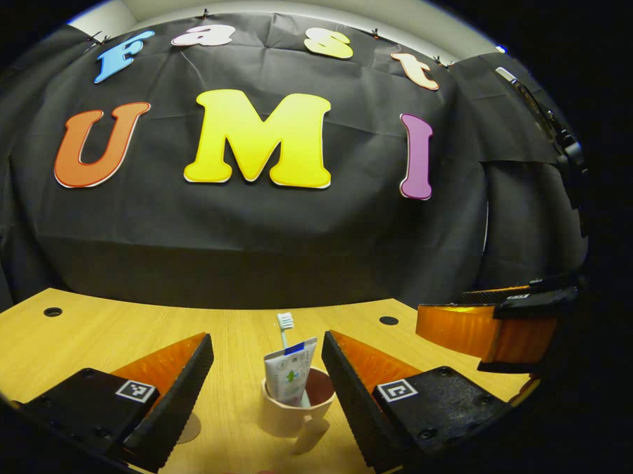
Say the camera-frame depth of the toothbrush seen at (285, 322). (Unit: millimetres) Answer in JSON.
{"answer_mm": 233}

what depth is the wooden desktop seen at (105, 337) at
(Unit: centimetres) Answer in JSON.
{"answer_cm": 22.5}

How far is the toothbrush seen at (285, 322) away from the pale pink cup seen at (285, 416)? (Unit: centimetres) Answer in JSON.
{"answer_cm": 12.1}

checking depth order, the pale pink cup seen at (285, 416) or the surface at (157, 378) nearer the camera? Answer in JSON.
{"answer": "surface at (157, 378)"}

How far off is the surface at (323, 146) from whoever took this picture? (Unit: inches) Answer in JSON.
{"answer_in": 20.9}

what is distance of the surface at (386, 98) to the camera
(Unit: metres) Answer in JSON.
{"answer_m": 0.580}

